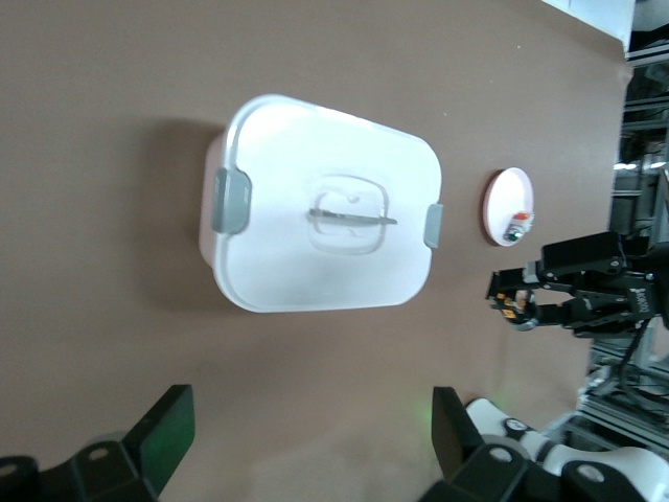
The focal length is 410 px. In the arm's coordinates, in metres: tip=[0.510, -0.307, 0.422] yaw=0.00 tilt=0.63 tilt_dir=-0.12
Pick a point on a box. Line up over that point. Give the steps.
Box: pixel (325, 204)
Where the gripper would land: (132, 266)
Offset right in the image ≈ 0.189 m
Offset up in the image ≈ 0.071 m
Image right, in the arm's axes = (cos(yaw), sin(yaw)) = (cos(0.00), sin(0.00)) = (1.000, 0.000)
Image up, in the arm's axes = (-sin(yaw), cos(yaw)) = (0.000, 1.000)
Move = offset right · image right + offset up · image up = 0.189 · (1.000, 0.000) + 0.071 · (0.000, 1.000) = (0.189, 0.071) m
Goal = tip + move = (0.510, -0.307) + (0.189, 0.071) = (0.699, -0.236) m
Length of the move = √(0.189² + 0.071²) = 0.202 m
Lined up to begin with (within 0.02 m)? 0.202 ≥ 0.02, so no
